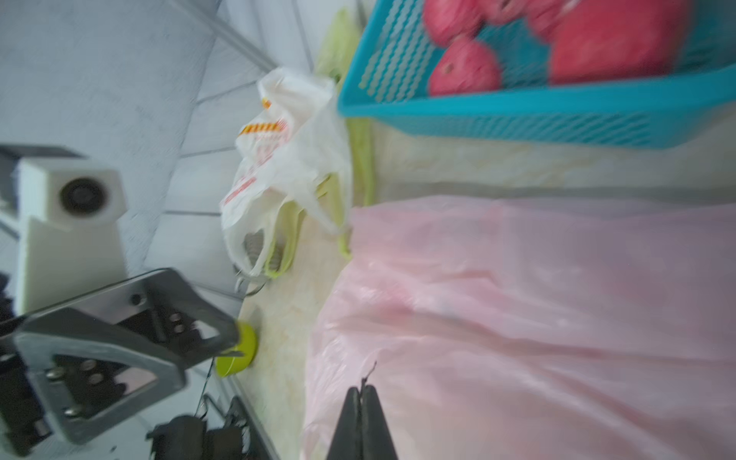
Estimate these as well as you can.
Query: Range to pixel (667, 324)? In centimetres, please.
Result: 15.8 cm
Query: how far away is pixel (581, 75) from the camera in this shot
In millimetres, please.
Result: 177 mm
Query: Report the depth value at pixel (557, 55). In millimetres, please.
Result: 187 mm
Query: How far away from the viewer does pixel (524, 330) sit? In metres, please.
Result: 0.210 m
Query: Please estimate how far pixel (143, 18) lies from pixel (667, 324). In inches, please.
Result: 35.9 in
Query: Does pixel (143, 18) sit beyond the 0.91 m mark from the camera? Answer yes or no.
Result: no
